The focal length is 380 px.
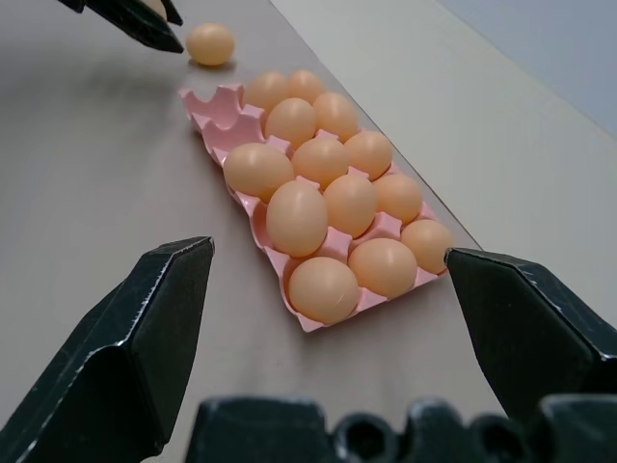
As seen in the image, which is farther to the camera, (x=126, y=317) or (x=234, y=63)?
(x=234, y=63)

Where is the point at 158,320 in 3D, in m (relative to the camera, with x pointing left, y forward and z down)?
(0.025, 0.064, 0.015)

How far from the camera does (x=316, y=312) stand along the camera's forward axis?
8.36 inches

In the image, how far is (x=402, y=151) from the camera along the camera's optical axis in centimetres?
38.7

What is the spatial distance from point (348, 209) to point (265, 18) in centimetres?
38.8

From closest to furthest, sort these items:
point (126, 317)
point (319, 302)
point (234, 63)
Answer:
point (126, 317), point (319, 302), point (234, 63)

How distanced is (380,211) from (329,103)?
0.110 metres

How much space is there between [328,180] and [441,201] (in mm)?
131

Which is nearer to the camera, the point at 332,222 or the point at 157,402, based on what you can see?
the point at 157,402

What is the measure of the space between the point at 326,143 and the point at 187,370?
227 mm

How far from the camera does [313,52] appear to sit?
0.483 m

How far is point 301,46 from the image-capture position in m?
0.486

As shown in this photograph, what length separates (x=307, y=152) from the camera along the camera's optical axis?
0.918ft

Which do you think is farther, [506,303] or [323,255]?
[323,255]

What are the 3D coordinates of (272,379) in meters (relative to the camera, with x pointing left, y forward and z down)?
(0.018, 0.212, 0.083)

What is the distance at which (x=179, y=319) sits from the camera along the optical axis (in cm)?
7.5

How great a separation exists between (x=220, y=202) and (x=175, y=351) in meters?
0.230

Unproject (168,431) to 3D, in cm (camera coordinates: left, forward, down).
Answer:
(2.4, 6.7, 3.6)

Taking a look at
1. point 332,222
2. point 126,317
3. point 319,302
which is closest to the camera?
point 126,317

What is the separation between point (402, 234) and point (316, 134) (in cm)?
11.2

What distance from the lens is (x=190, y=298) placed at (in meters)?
0.083

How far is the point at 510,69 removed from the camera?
61.3cm

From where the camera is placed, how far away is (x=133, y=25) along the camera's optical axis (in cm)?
30.1
